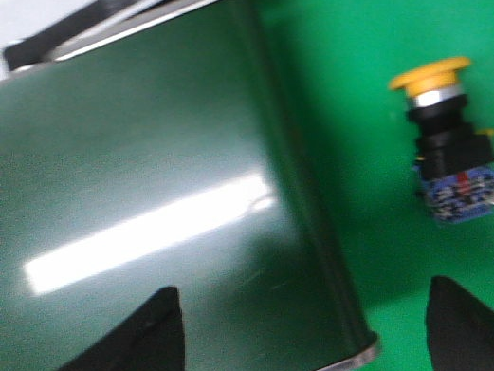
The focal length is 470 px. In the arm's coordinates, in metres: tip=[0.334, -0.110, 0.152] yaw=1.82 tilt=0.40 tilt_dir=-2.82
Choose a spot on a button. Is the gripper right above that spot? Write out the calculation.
Button: pixel (448, 139)
Going straight down, the gripper lands at: (316, 278)
Error right in the picture ≈ 0.063 m
Error up in the picture ≈ 0.058 m
Picture right, in the arm's axes = (cos(yaw), sin(yaw)) = (cos(1.82), sin(1.82)) = (-0.247, 0.969)
Picture up, in the arm's axes = (-sin(yaw), cos(yaw)) = (-0.969, -0.247)
Move = error right · picture right + error up · picture up = 0.063 · (-0.247, 0.969) + 0.058 · (-0.969, -0.247) = (-0.072, 0.047) m
New position = tip + move = (0.334, -0.110) + (-0.072, 0.047) = (0.262, -0.063) m
Length of the move = √((-0.072)² + 0.047²) = 0.086 m
Lined up (within 0.02 m)? 0.086 ≥ 0.02, so no
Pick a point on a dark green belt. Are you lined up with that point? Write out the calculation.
Dark green belt: pixel (152, 192)
Going straight down, the gripper lands at: (316, 278)
Error right in the picture ≈ -0.064 m
Error up in the picture ≈ 0.036 m
Picture right, in the arm's axes = (cos(yaw), sin(yaw)) = (cos(1.82), sin(1.82)) = (-0.247, 0.969)
Picture up, in the arm's axes = (-sin(yaw), cos(yaw)) = (-0.969, -0.247)
Move = error right · picture right + error up · picture up = -0.064 · (-0.247, 0.969) + 0.036 · (-0.969, -0.247) = (-0.019, -0.071) m
New position = tip + move = (0.334, -0.110) + (-0.019, -0.071) = (0.315, -0.181) m
Length of the move = √((-0.019)² + (-0.071)²) = 0.073 m
Lined up (within 0.02 m)? 0.073 ≥ 0.02, so no
